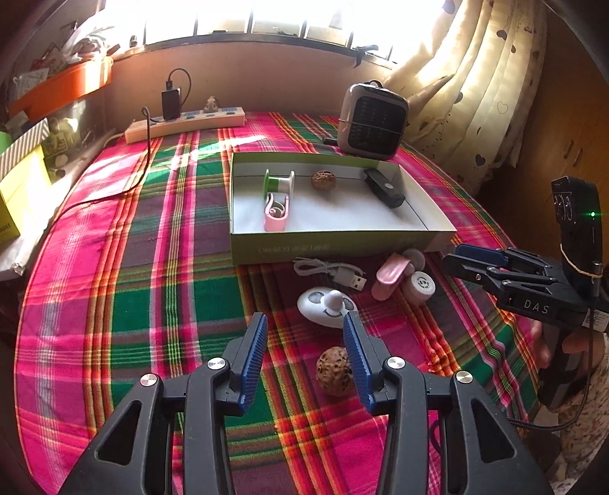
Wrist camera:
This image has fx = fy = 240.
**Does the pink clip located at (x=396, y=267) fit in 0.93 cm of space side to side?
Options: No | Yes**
No

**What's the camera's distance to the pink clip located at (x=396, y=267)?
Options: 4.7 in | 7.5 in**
7.5 in

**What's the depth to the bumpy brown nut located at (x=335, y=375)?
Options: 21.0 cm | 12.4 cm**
12.4 cm

